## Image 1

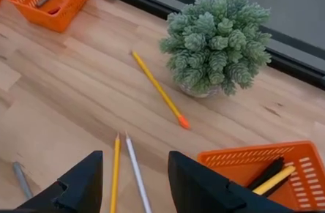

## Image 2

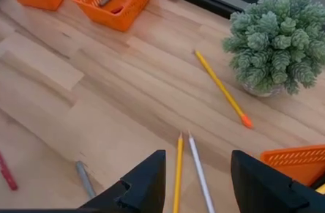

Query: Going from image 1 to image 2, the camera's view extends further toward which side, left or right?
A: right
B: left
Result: B
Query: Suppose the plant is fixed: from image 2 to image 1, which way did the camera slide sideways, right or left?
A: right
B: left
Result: A
